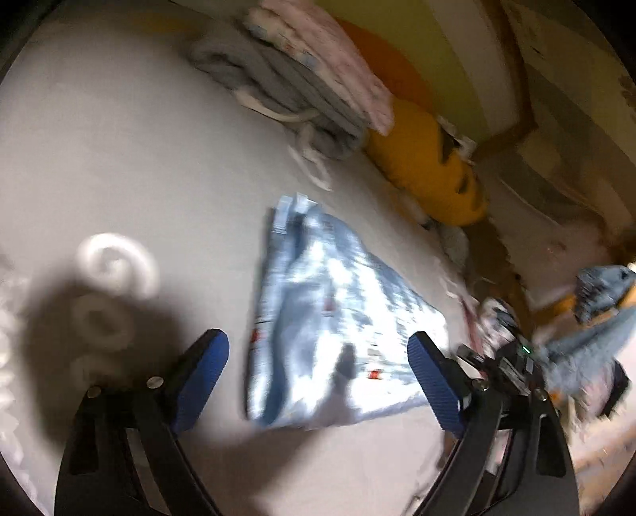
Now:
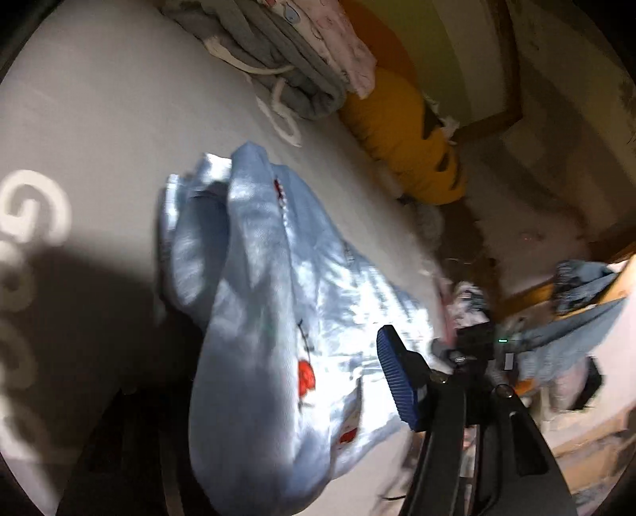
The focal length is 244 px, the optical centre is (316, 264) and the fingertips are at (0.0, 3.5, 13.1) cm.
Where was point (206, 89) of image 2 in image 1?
[245, 145]
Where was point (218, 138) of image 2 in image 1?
[260, 192]
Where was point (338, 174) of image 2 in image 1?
[365, 210]
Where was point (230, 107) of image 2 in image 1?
[266, 159]
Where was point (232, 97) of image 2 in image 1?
[266, 148]
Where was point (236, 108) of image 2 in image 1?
[271, 158]
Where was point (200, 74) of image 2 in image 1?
[237, 129]
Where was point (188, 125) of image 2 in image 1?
[234, 183]
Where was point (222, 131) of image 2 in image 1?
[263, 184]
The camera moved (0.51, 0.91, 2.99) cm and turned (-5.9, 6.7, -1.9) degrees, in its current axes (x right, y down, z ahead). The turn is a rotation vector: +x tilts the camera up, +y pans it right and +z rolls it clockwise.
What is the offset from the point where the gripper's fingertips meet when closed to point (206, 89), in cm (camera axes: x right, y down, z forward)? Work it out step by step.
In image 1: (245, 145)
Lens distortion: too large to triangulate
Depth by eye ≈ 13.7 cm
Right of the camera ≈ -8.4 cm
Down from the camera ≈ -13.4 cm
Offset = (right, down, depth) − fingertips = (-8.4, -13.4, 13.7) − (0.0, 3.5, 13.1) = (-8.4, -16.9, 0.6) cm
If I closed now, would that point be between the fingertips? no
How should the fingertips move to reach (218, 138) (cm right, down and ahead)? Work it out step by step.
In image 1: (260, 192)
Lens distortion: too large to triangulate
Depth by eye ≈ 13.4 cm
Right of the camera ≈ -6.4 cm
Down from the camera ≈ -8.2 cm
Offset = (right, down, depth) − fingertips = (-6.4, -8.2, 13.4) − (0.0, 3.5, 13.1) = (-6.4, -11.7, 0.3) cm
If I closed now, would that point be between the fingertips? no
